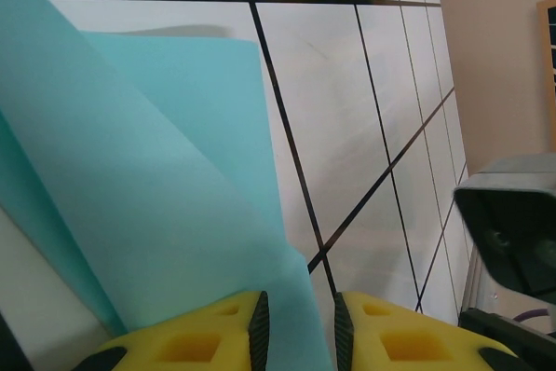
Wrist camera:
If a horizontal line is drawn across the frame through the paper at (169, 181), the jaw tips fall below it.
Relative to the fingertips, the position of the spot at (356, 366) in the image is lower.
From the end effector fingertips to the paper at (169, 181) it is 5 centimeters.
